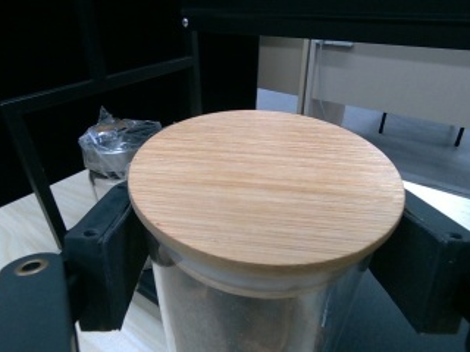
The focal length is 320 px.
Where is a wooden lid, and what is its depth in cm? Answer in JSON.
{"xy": [266, 192], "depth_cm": 7.1}
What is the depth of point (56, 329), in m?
0.05
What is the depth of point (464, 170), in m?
1.64
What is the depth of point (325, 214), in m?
0.07
